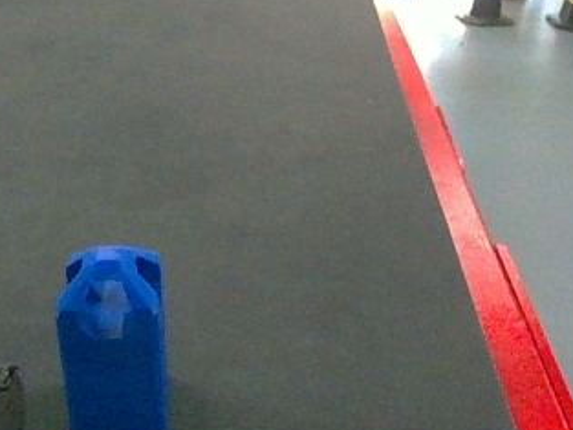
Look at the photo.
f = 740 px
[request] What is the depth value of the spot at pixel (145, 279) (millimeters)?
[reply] The estimated depth of the spot at pixel (145, 279) from the camera is 347 mm.
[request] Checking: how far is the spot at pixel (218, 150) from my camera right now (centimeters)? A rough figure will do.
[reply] Along the camera's viewing axis, the spot at pixel (218, 150) is 66 cm out.
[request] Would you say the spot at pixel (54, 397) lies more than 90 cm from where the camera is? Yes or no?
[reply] No
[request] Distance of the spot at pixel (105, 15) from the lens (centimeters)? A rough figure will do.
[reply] The camera is separated from the spot at pixel (105, 15) by 102 cm.
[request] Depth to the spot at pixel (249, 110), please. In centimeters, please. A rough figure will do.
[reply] Measured from the camera, the spot at pixel (249, 110) is 75 cm away.
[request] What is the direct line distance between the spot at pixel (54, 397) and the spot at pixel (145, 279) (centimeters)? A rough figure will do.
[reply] Between the spot at pixel (54, 397) and the spot at pixel (145, 279), the distance is 9 cm.
